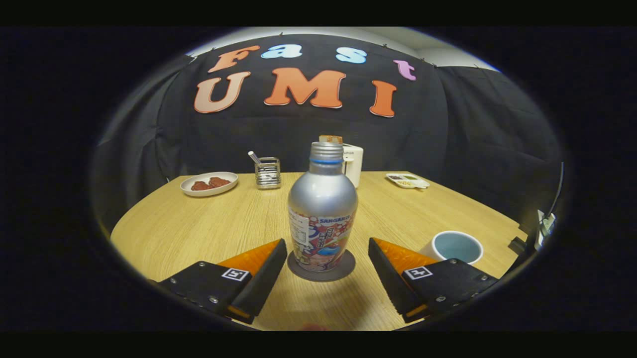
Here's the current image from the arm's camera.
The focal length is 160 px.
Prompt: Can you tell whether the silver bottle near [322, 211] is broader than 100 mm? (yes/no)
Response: no

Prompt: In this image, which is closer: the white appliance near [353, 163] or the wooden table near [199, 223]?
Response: the wooden table

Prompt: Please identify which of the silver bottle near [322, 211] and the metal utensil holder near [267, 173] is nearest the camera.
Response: the silver bottle

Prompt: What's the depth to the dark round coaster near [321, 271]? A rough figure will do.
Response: 205 mm

